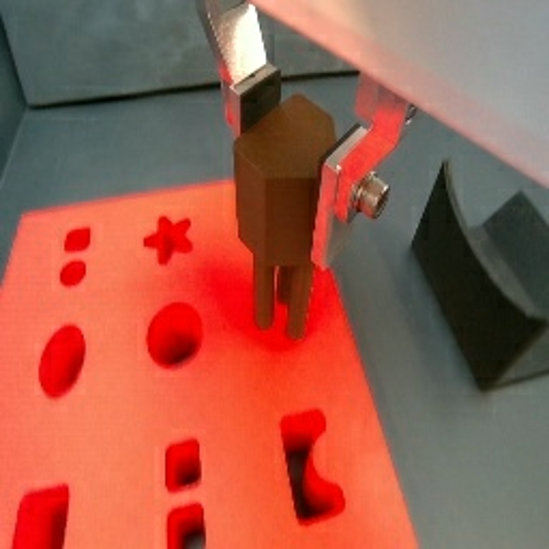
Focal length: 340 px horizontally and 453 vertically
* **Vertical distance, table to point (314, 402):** 2.0 inches
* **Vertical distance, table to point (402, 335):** 0.0 inches
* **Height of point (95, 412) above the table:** 2.0 inches
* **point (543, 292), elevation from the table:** 0.6 inches
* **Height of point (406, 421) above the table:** 0.0 inches
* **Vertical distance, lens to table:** 9.3 inches
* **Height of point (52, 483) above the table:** 2.0 inches
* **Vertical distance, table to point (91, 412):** 2.0 inches
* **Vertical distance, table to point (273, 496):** 2.0 inches
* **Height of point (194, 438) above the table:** 2.0 inches
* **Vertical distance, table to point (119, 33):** 1.9 inches
